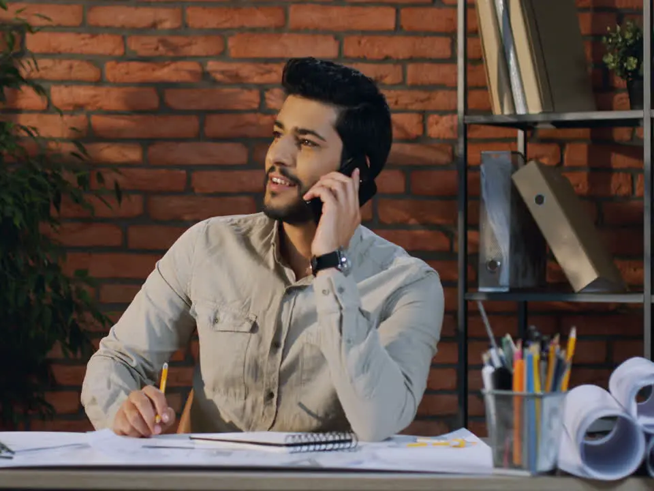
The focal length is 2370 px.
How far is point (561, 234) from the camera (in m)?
5.303
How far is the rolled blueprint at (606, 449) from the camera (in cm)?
404.9
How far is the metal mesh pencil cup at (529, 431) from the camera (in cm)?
390.5
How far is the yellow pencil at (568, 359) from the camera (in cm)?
388.0
